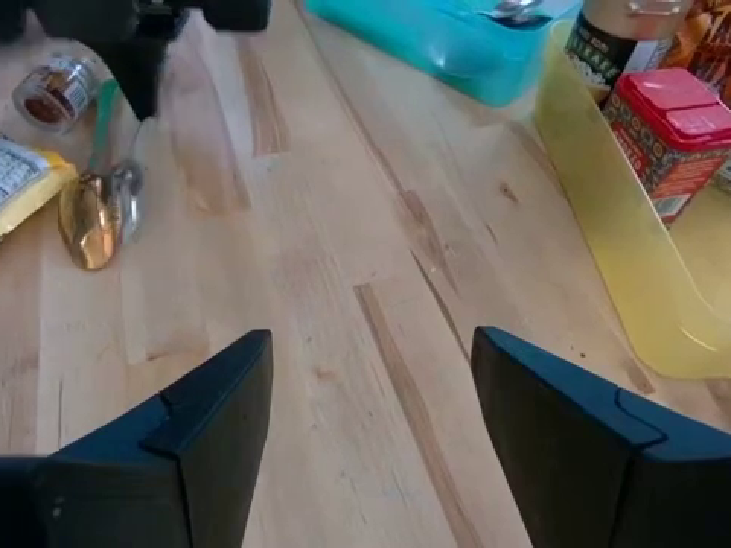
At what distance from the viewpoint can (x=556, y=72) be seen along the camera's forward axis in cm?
35.8

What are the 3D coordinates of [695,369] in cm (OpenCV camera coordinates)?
(17.0, 4.9, 26.5)

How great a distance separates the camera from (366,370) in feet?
0.877

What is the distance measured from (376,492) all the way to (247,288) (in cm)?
13.5

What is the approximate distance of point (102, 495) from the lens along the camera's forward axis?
4.1 centimetres

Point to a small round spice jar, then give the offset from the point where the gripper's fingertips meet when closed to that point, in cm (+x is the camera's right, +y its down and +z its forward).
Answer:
(55, 89), offset (-22.6, -15.0, 23.2)

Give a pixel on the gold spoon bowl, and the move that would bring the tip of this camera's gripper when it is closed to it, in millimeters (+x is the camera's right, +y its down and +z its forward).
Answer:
(95, 226), offset (-174, -48, 193)

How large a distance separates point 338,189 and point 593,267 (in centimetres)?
17.1

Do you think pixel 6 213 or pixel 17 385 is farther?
pixel 6 213

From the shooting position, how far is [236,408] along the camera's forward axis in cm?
7.6

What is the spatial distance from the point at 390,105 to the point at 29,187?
0.265 m

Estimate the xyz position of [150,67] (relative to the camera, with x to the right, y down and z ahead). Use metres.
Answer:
(-0.146, -0.140, 0.329)

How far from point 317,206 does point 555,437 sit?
0.886 feet

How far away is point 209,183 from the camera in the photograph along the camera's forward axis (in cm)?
34.2

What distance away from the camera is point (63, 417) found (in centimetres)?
24.2

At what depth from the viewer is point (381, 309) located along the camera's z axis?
0.290 m

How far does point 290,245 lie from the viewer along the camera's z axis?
1.030 feet

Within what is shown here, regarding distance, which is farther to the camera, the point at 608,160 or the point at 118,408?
the point at 608,160
